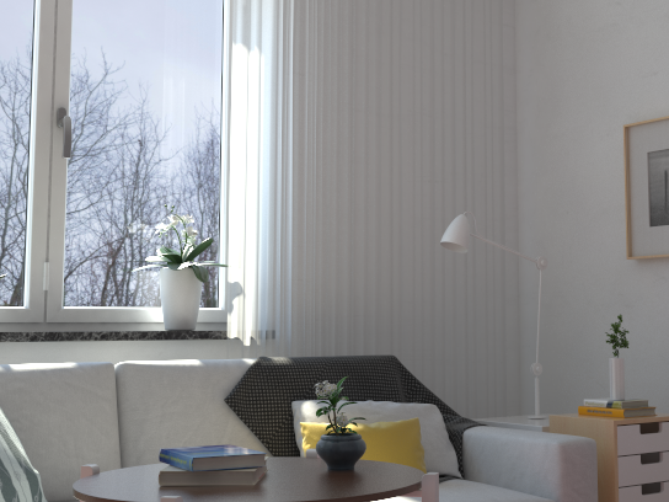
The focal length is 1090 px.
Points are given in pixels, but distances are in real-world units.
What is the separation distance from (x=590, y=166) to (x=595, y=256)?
367 mm

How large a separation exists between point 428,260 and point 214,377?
1.16 meters

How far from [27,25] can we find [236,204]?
3.14ft

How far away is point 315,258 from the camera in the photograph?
13.4 ft

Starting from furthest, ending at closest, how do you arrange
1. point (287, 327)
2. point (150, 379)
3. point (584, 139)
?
point (584, 139)
point (287, 327)
point (150, 379)

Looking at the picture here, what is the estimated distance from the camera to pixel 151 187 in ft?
13.5

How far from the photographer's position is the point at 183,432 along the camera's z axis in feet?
11.2

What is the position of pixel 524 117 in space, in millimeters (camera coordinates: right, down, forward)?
(832, -584, 4708)

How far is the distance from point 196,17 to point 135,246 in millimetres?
920

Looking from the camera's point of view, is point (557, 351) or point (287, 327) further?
point (557, 351)

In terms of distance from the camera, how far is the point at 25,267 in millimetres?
3860

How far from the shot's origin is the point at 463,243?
3.86 metres

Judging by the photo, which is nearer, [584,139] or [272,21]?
[272,21]

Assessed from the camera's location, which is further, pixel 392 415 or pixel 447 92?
pixel 447 92

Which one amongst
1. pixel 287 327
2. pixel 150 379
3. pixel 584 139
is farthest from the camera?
pixel 584 139

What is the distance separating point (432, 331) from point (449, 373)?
0.19 meters

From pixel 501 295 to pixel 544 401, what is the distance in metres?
0.48

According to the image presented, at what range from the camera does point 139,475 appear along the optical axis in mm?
2056

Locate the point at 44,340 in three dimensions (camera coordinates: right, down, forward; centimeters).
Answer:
(-91, 28, 359)

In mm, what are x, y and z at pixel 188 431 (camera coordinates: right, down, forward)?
(-440, 549, 3425)

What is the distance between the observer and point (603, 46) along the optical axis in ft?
14.1

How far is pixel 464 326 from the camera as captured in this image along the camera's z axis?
4.42 meters

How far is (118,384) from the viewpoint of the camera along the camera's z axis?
3433 millimetres
